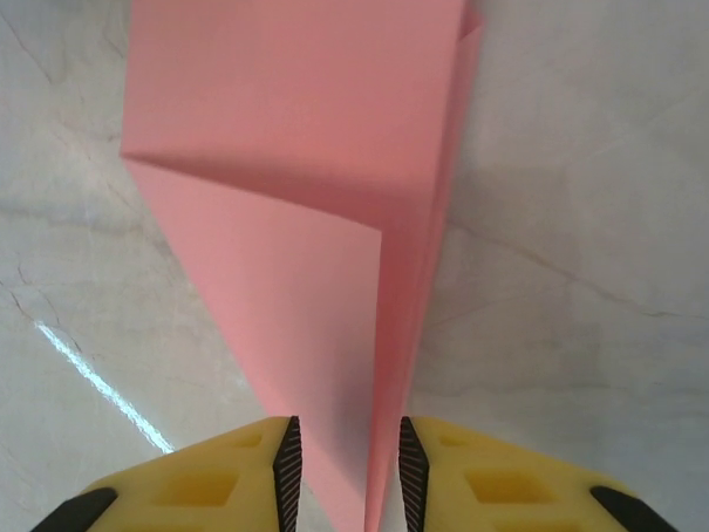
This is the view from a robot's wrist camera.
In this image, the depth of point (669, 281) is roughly 4 in.
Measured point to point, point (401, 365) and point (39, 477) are 5 in apart.
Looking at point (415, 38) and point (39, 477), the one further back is point (39, 477).
